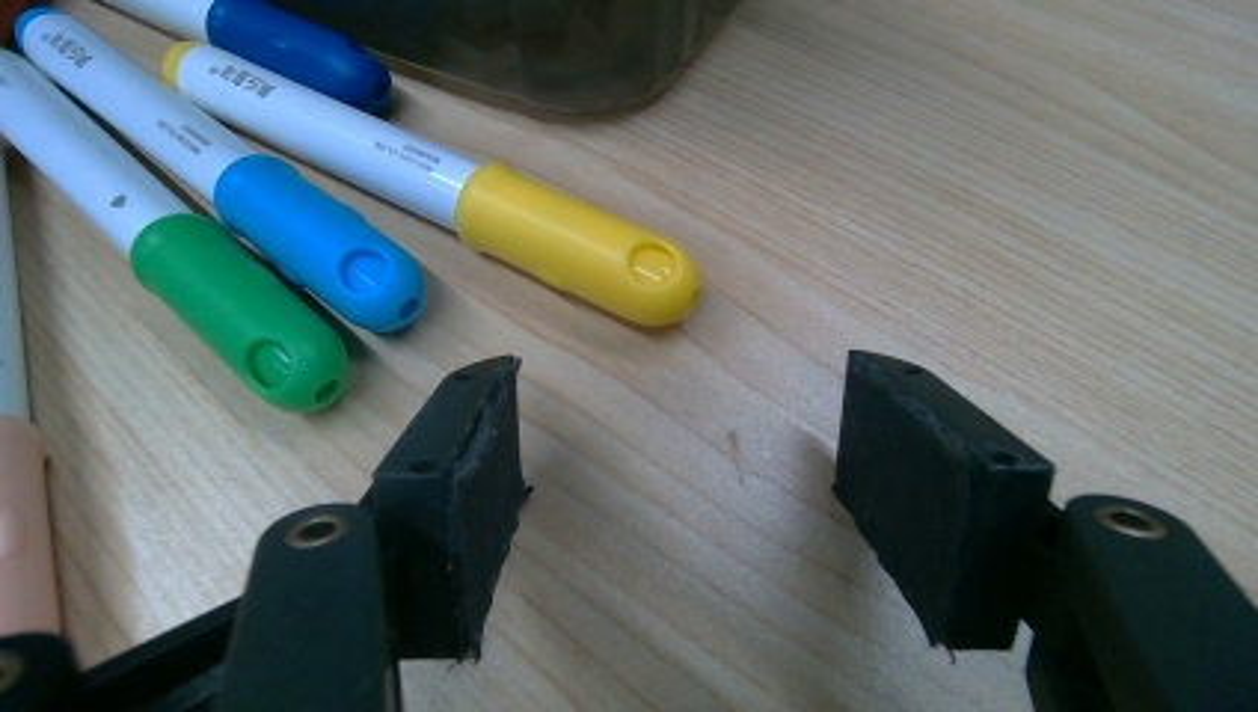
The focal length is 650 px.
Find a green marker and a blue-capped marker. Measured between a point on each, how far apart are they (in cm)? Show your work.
Green marker: pixel (259, 327), depth ≈ 10.8 cm
Blue-capped marker: pixel (304, 229), depth ≈ 11.6 cm
Gap across the image ≈ 1.8 cm
Depth gap = 11.6 - 10.8 = 0.8 cm
Total distance = √(gap across the image² + depth gap²) = √(1.8² + 0.8²) = 2.0 cm
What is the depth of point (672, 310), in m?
0.114
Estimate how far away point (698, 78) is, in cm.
16.0
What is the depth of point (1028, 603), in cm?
6.8
